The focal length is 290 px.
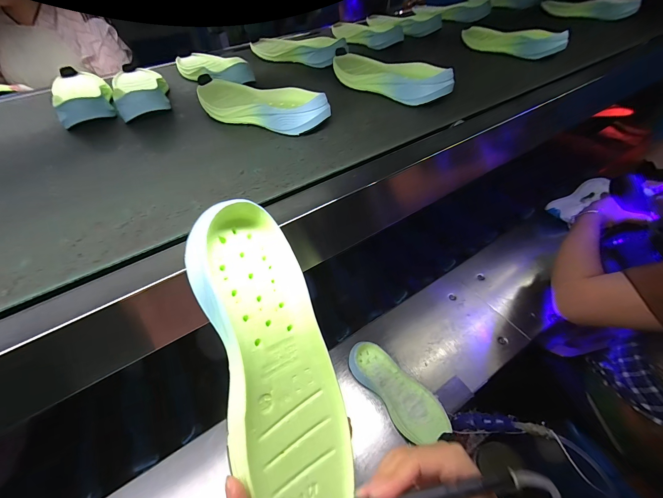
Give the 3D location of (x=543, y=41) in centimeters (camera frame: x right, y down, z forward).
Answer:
(45.6, -44.7, 62.0)

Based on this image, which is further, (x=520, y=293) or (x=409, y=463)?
(x=520, y=293)

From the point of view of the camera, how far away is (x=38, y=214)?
14.60 inches

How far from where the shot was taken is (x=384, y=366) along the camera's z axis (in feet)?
1.96

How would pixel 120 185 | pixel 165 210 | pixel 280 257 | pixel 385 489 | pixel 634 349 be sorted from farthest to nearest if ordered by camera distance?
1. pixel 634 349
2. pixel 120 185
3. pixel 165 210
4. pixel 280 257
5. pixel 385 489

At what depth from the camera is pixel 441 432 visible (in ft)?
1.64

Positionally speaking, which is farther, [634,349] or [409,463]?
[634,349]

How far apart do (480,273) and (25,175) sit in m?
0.94

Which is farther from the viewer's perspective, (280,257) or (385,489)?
(280,257)

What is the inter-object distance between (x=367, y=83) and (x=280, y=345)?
52.4 cm

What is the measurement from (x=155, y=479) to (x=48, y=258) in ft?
1.45

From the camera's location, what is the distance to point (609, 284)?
0.47 m

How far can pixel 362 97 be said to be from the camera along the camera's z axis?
0.55m

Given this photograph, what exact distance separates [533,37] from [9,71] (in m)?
1.54

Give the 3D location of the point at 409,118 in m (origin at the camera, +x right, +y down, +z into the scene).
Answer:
(0.130, -0.218, 0.484)

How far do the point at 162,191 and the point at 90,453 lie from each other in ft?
1.94

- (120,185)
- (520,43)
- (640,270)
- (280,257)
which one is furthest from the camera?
(520,43)

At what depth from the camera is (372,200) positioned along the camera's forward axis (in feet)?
2.57

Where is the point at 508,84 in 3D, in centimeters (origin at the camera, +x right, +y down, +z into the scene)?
(36.1, -33.5, 59.0)

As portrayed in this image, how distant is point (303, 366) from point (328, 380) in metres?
0.03

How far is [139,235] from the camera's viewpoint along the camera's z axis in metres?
0.33

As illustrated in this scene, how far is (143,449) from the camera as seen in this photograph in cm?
62.2

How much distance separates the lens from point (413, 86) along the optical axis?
1.698 ft
